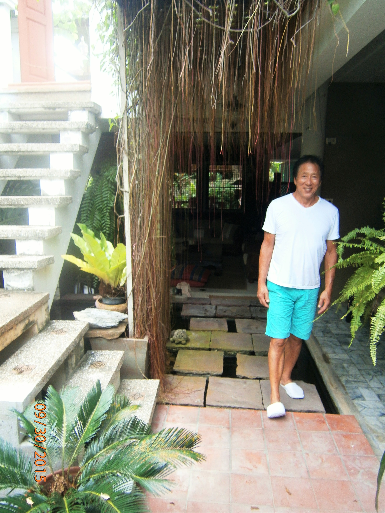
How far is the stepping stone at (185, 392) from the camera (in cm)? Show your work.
Endpoints: (158, 397), (203, 400)
True span ≈ 34.1 cm
Span in the image = √((203 − 158)² + (400 − 397)²) = 45 px
Focal length ≈ 390 px
Depth = focal length × true span ÷ span in the image = 390 × 34.1 ÷ 45 = 295.5 cm
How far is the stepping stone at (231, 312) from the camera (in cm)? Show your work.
Endpoints: (216, 311), (250, 312)
True span ≈ 42.6 cm
Span in the image = √((250 − 216)² + (312 − 311)²) = 34 px
Depth = focal length × true span ÷ span in the image = 390 × 42.6 ÷ 34 = 488.6 cm
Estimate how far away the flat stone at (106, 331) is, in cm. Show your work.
Endpoints: (84, 336), (126, 325)
True span ≈ 34.9 cm
Span in the image = √((126 − 84)² + (336 − 325)²) = 43 px
Depth = focal length × true span ÷ span in the image = 390 × 34.9 ÷ 43 = 316.5 cm
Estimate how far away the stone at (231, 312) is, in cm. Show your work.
Endpoints: (216, 311), (250, 312)
True span ≈ 42.6 cm
Span in the image = √((250 − 216)² + (312 − 311)²) = 34 px
Depth = focal length × true span ÷ span in the image = 390 × 42.6 ÷ 34 = 488.6 cm
